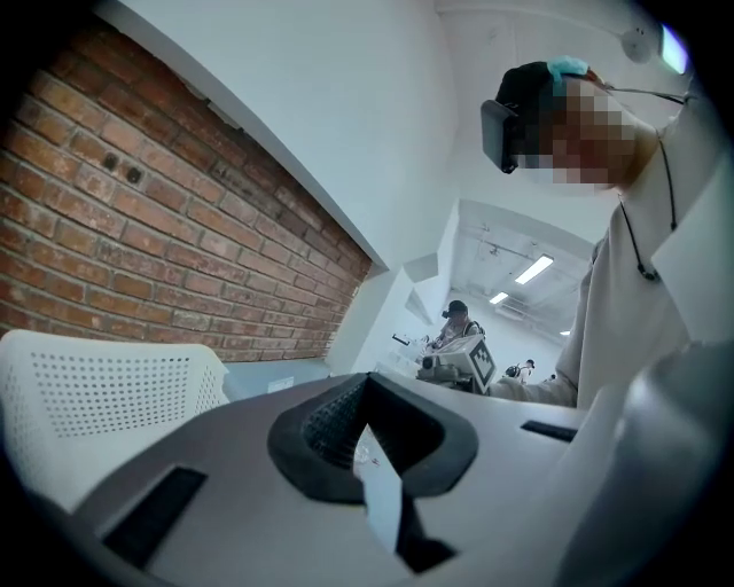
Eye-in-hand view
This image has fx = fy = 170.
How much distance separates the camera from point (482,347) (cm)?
21.7
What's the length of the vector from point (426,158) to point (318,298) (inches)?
39.5
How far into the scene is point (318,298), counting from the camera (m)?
0.775
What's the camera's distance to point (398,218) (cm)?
84.5
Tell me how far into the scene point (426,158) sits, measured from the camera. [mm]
854
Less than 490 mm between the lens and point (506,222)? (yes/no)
no
